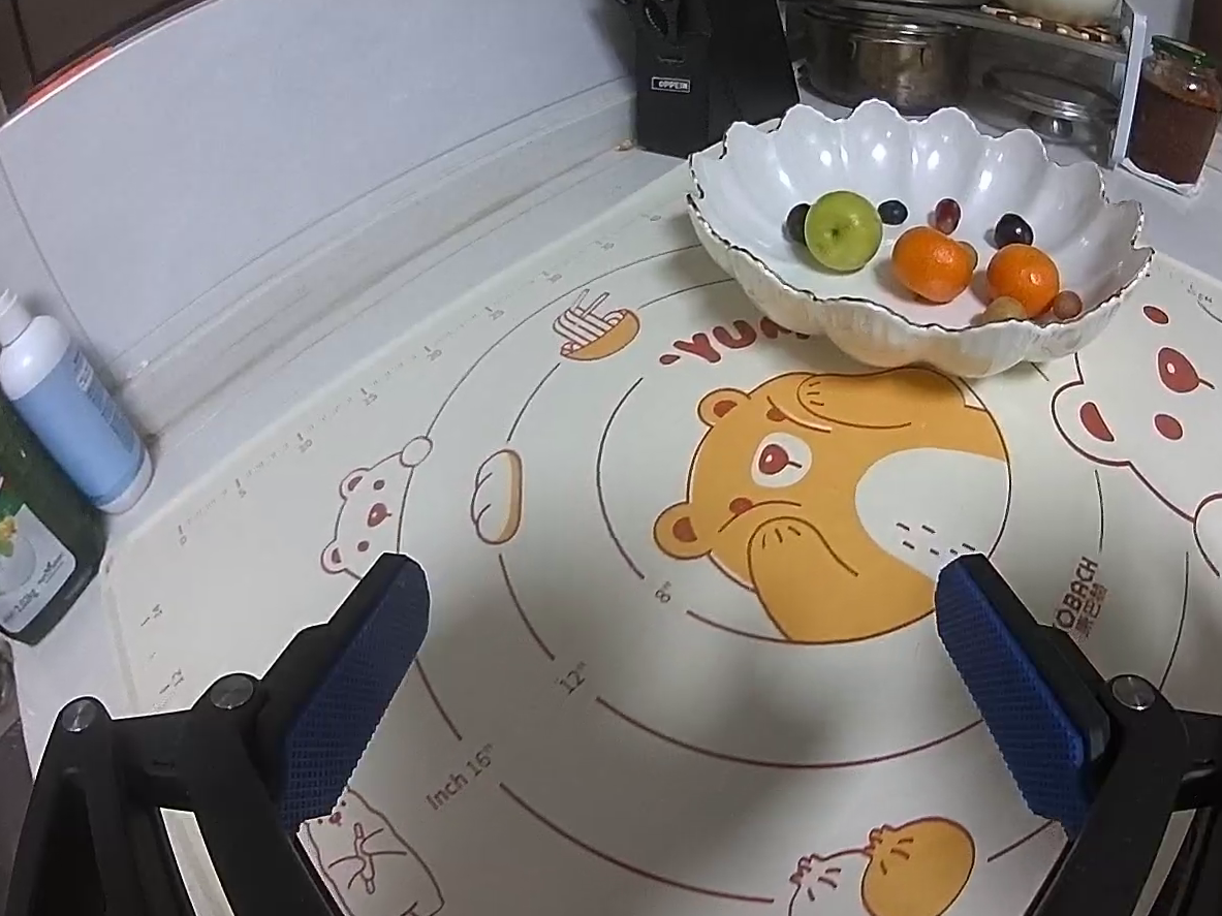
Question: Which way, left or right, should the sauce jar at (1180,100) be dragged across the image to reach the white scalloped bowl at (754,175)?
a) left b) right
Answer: a

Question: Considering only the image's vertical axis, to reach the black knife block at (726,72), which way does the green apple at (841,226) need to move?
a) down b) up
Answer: b

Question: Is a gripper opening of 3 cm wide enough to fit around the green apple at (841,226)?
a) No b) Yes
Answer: a

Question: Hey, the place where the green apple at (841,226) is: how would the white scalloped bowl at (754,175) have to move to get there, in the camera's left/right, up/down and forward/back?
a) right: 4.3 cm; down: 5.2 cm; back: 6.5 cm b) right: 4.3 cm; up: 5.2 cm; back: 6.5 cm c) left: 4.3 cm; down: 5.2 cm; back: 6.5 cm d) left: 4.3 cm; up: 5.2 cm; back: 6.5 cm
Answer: a

